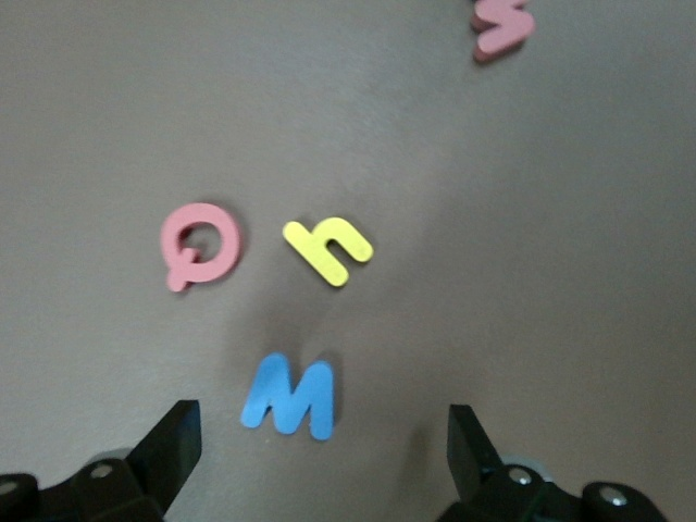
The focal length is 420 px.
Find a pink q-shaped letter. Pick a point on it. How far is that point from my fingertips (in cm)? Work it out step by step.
Where the fingertips would meet: at (324, 425), depth ≈ 16.4 cm
Pink q-shaped letter: at (187, 271), depth ≈ 17.3 cm
Forward = object depth − fingertip depth = 17.3 − 16.4 = 0.9 cm
Right of the fingertips ≈ -5.7 cm
Down from the fingertips ≈ -6.0 cm
Straight-line distance = √(forward² + right² + down²) = √(0.9² + (-5.7)² + (-6.0)²) = 8.3 cm
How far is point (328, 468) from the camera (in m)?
0.181
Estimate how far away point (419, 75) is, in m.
0.182
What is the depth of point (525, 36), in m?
0.175
